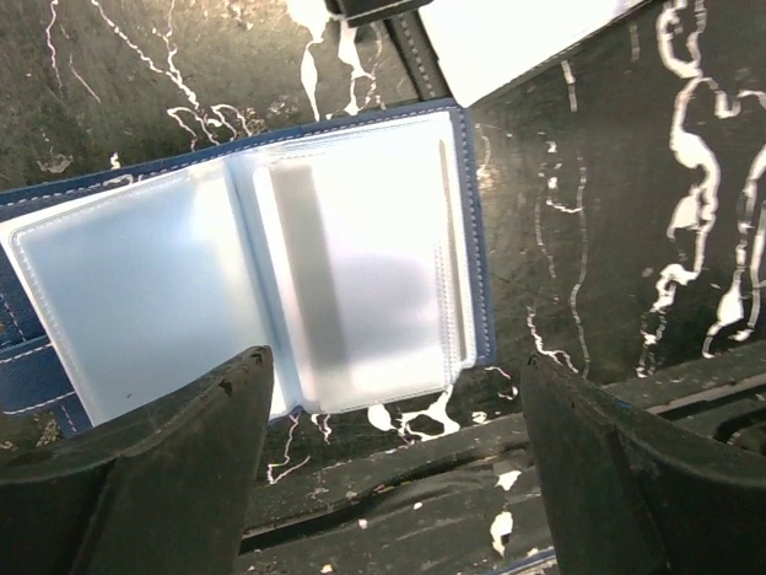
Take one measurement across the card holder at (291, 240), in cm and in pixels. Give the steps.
Real span: about 15.4 cm
Edge pixels: (5, 329), (480, 239)
Span in the image = sqrt((480 - 5)^2 + (329 - 239)^2) = 483 px
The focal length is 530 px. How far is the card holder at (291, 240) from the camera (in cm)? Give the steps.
Depth = focal length * real span / span in the image = 530 * 15.4 / 483 = 16.9 cm
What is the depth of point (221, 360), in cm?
17.8
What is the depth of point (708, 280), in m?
0.247
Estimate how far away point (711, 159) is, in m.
0.222
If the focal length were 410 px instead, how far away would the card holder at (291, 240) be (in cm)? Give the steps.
Depth = focal length * real span / span in the image = 410 * 15.4 / 483 = 13.1 cm
